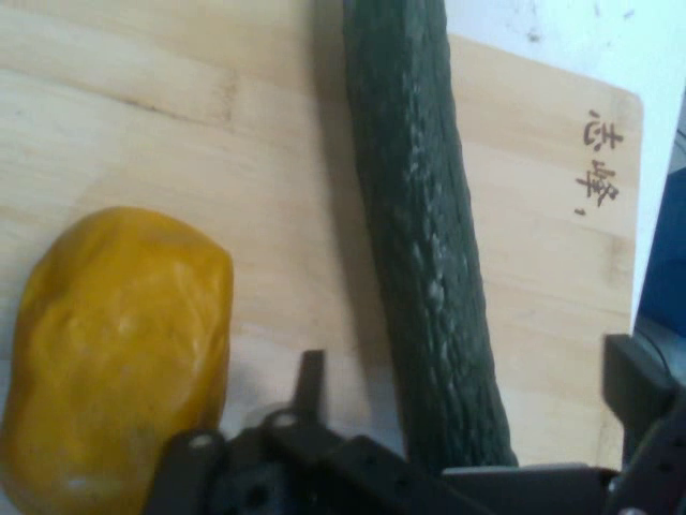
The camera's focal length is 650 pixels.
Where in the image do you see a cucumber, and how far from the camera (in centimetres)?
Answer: (422, 248), 20.5 centimeters
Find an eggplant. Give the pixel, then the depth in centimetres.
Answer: no eggplant in view
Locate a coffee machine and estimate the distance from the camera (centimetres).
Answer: coffee machine not visible
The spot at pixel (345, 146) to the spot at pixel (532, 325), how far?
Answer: 10.1 centimeters
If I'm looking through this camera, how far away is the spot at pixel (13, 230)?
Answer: 21.4 centimeters
